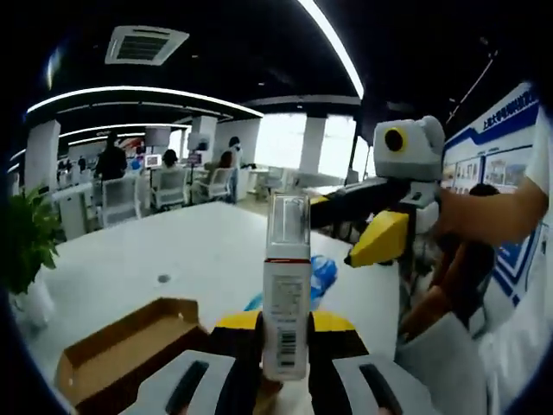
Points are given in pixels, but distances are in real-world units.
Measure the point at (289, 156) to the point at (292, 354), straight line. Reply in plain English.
Best guess: 558.2 centimetres.
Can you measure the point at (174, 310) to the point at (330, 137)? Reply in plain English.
Roughly 532.9 centimetres.
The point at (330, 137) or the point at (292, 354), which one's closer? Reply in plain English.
The point at (292, 354) is in front.
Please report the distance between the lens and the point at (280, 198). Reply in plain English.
Somewhere near 10.9 centimetres.
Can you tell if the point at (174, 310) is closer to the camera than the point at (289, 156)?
Yes.
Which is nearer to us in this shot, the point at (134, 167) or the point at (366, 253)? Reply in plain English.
That's the point at (366, 253).
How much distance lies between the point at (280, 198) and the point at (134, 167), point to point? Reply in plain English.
Somewhere around 547.1 centimetres.
